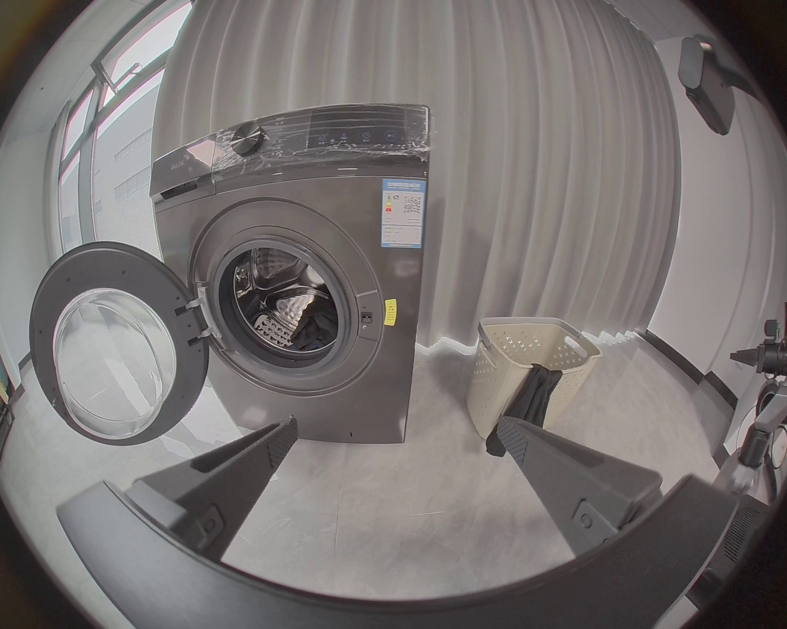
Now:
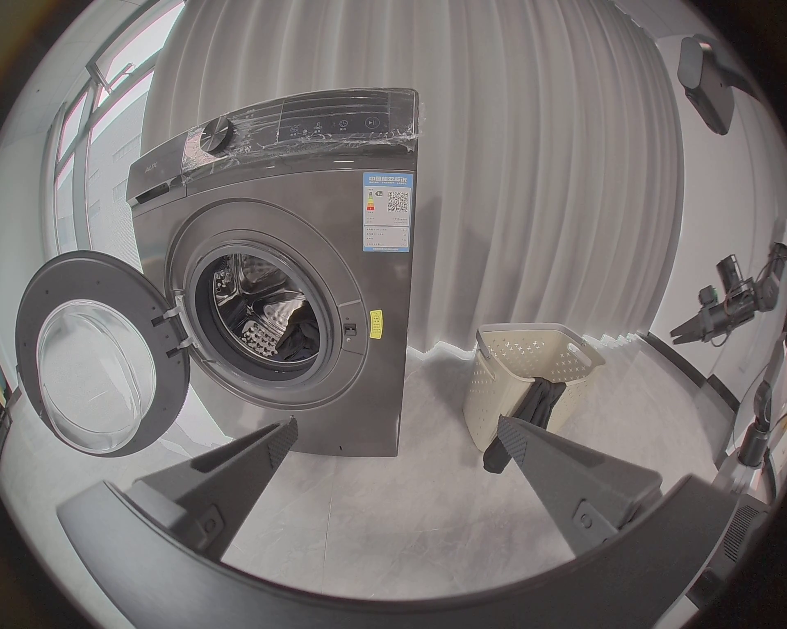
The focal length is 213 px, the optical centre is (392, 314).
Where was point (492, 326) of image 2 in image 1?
[493, 319]
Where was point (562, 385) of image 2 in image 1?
[559, 372]
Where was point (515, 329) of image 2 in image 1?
[515, 322]
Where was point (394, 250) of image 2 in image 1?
[408, 247]
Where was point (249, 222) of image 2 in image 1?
[277, 219]
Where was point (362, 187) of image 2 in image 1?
[381, 191]
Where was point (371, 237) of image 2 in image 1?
[388, 234]
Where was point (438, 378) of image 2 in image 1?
[441, 371]
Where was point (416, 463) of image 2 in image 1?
[422, 450]
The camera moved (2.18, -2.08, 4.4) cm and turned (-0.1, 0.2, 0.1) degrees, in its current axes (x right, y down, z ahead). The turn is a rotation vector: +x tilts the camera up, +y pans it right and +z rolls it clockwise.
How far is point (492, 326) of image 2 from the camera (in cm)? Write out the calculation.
Match in image 1: (493, 319)
Lens distortion: small
Without the rotation = (493, 319) rotated by (0.1, -0.2, -0.1) degrees = (492, 318)
Disparity in y = 318 - 326 = -8 px, too small to triangulate
Depth by eye ≈ 62.7 cm
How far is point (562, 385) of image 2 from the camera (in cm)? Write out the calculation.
Match in image 1: (559, 372)
Lens distortion: too large to triangulate
Depth by eye ≈ 42.6 cm
